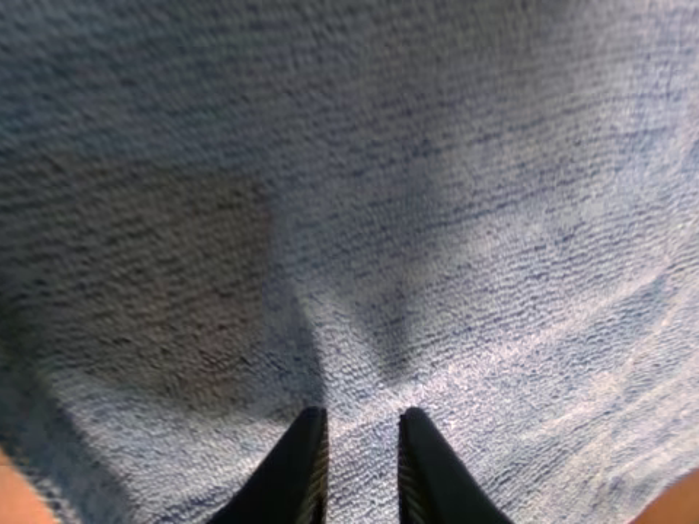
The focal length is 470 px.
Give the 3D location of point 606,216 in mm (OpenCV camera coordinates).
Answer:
(59, -10, 106)

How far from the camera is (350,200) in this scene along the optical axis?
0.080 metres

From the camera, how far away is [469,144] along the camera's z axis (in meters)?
0.084

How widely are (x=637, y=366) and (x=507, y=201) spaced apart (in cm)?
9.0

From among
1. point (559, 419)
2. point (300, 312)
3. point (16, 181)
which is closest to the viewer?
point (16, 181)

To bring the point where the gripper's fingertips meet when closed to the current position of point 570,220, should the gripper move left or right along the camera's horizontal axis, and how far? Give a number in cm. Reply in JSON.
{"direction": "right", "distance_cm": 4.7}

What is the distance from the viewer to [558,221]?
0.332 ft

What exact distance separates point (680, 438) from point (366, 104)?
19.8cm

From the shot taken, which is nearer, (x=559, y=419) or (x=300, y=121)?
(x=300, y=121)

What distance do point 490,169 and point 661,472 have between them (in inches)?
7.25

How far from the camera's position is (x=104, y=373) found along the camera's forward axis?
0.078m

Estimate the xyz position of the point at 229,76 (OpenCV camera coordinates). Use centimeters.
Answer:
(-1.6, -2.5, 6.5)

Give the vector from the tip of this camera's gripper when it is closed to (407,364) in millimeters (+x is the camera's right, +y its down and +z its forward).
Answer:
(12, -12, 8)

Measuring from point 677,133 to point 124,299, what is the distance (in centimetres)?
11.7

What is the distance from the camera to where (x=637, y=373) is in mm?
147

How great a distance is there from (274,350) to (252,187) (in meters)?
0.032

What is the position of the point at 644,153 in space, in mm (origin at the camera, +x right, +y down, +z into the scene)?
(64, -24, 102)

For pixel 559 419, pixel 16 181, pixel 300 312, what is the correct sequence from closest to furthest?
pixel 16 181 < pixel 300 312 < pixel 559 419

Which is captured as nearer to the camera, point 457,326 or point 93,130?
point 93,130

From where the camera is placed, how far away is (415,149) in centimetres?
8.0

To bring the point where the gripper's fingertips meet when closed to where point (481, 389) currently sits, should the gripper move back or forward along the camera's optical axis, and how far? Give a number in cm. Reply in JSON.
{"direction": "forward", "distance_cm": 2.3}

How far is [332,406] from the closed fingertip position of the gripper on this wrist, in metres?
0.008

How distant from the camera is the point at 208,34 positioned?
2.44 inches

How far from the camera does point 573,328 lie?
0.401 ft

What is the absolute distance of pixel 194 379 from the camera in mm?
84

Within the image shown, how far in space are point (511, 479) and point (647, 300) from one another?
0.222 feet

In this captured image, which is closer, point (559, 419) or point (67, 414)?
point (67, 414)
